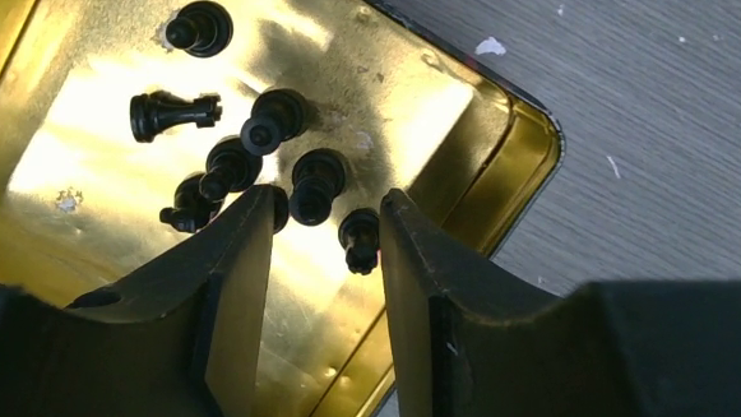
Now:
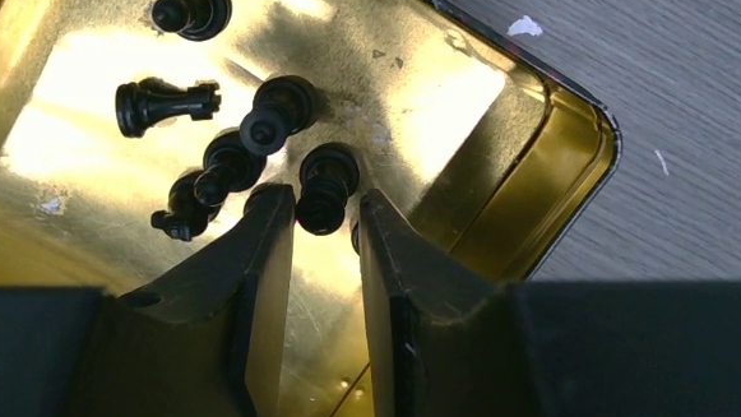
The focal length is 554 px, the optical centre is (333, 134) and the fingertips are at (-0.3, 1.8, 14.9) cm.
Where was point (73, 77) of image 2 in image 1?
[92, 90]
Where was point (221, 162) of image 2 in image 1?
[222, 164]
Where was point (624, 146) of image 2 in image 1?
[572, 148]
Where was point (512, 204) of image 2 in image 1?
[479, 202]
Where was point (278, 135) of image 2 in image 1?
[274, 138]
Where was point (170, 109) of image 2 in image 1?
[178, 117]
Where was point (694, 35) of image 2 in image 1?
[637, 54]
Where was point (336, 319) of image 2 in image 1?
[324, 309]
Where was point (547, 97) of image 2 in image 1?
[511, 108]
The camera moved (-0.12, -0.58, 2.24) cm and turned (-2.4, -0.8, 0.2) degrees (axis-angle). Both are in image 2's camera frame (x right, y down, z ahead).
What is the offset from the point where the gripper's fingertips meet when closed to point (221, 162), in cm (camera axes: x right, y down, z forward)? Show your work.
Match in image 1: (222, 164)
Lens distortion: small
Without the rotation = (222, 164) rotated by (2.4, 0.8, -0.2) degrees = (230, 141)
Parallax in y = 141 − 162 = -21 px
Pixels from centre = 141 − 134 = 7 px
Depth = (focal length × move down − pixels from centre × move ahead) / parallax = (554 × (-0.58) − 7 × 2.24) / (-21) = (-321.32 − 15.68) / (-21) = -337 / (-21) = 16.0 cm
Right of the camera = (x − centre x) × depth / focal length = (221 − 333) × 16.0 / 554 = -3.2 cm
Down from the camera = (y − centre y) × depth / focal length = (162 − 134) × 16.0 / 554 = 0.8 cm
Offset = (right, down, depth) − fingertips = (-3.2, 0.8, 16.0) − (-0.3, 1.8, 14.9) = (-2.9, -1.0, 1.1) cm
Between the fingers? maybe
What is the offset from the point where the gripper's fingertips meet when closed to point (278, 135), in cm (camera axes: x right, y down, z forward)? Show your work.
Match in image 1: (274, 138)
Lens distortion: small
Without the rotation = (274, 138) rotated by (2.4, 0.8, -0.2) degrees = (282, 115)
Parallax in y = 115 − 135 = -20 px
Pixels from centre = 115 − 134 = -19 px
Depth = (focal length × move down − pixels from centre × move ahead) / parallax = (554 × (-0.58) − (-19) × 2.24) / (-20) = (-321.32 − (-42.56)) / (-20) = -278.76 / (-20) = 13.9 cm
Right of the camera = (x − centre x) × depth / focal length = (278 − 333) × 13.9 / 554 = -1.4 cm
Down from the camera = (y − centre y) × depth / focal length = (135 − 134) × 13.9 / 554 = 0.0 cm
Offset = (right, down, depth) − fingertips = (-1.4, 0.0, 13.9) − (-0.3, 1.8, 14.9) = (-1.1, -1.8, -1.0) cm
Between the fingers? no
